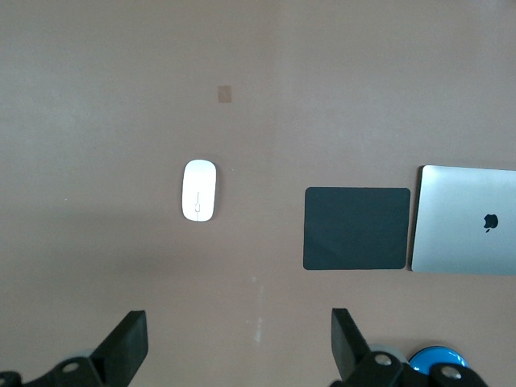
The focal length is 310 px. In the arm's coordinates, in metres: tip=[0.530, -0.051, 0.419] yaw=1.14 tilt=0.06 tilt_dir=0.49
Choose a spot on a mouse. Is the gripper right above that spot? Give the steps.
Mouse: pixel (199, 179)
Spot straight below the gripper: (243, 201)
Gap right in the image ≈ -0.080 m
Gap up in the image ≈ 0.044 m
Image right, in the arm's axes = (cos(yaw), sin(yaw)) = (cos(1.14), sin(1.14)) = (0.418, 0.909)
Image up, in the arm's axes = (-sin(yaw), cos(yaw)) = (-0.909, 0.418)
Move = gap right * image right + gap up * image up = -0.080 * (0.418, 0.909) + 0.044 * (-0.909, 0.418) = (-0.073, -0.054) m
New position = tip + move = (0.530, -0.051) + (-0.073, -0.054) = (0.457, -0.105) m
Distance to move = sqrt((-0.073)^2 + (-0.054)^2) = 0.091 m
Lined up (within 0.02 m)? 0.091 >= 0.02, so no
